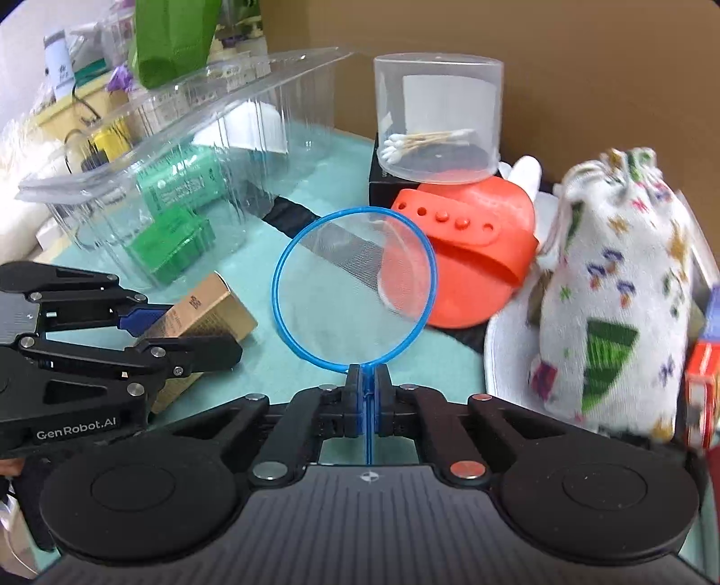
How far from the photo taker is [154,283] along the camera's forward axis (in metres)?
0.218

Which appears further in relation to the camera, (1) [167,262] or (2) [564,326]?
(1) [167,262]

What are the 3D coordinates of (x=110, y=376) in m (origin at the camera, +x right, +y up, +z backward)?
(-0.099, -0.033, -0.097)

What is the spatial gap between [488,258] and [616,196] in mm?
80

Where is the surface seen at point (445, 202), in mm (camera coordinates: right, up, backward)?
(47, 55, -200)

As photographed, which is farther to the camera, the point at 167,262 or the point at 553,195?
the point at 553,195

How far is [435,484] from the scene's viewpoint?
0.053 metres

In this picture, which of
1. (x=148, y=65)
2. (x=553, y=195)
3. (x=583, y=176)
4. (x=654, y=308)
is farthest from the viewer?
(x=148, y=65)

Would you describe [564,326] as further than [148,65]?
No

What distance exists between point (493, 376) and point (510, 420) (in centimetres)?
8.0

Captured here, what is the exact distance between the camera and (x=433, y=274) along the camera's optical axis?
185 millimetres

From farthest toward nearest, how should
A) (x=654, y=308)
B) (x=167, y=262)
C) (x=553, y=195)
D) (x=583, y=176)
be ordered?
(x=553, y=195) > (x=167, y=262) > (x=583, y=176) > (x=654, y=308)

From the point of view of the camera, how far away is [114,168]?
0.128 meters

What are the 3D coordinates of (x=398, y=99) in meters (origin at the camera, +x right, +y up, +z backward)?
(0.019, 0.131, -0.202)

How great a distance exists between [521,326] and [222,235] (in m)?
0.232

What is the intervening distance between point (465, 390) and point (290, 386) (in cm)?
9.0

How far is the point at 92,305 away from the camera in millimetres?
128

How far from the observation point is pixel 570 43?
162 mm

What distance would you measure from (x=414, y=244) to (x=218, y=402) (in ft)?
0.466

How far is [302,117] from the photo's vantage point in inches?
10.23

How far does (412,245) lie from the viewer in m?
0.194

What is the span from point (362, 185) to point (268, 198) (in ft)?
0.279

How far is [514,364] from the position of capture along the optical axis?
0.157 metres
